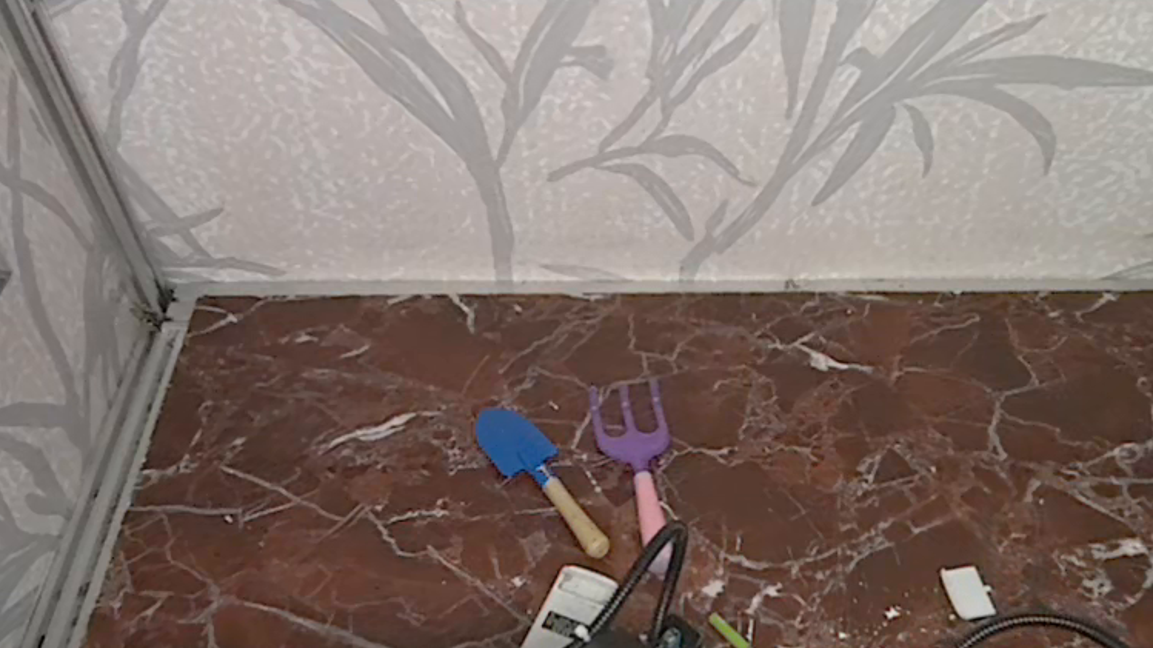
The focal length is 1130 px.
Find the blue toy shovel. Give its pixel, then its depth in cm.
(513, 444), 112.6 cm
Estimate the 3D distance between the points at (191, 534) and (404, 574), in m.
0.21
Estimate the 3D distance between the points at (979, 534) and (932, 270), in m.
0.36
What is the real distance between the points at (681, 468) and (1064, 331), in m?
0.45
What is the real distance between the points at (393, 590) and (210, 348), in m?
0.37
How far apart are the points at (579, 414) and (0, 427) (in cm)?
52.9
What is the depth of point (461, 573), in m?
1.02
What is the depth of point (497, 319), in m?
1.23
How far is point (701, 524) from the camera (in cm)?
105.8
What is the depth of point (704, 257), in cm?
126.3
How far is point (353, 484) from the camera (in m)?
1.09
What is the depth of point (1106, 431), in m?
1.13
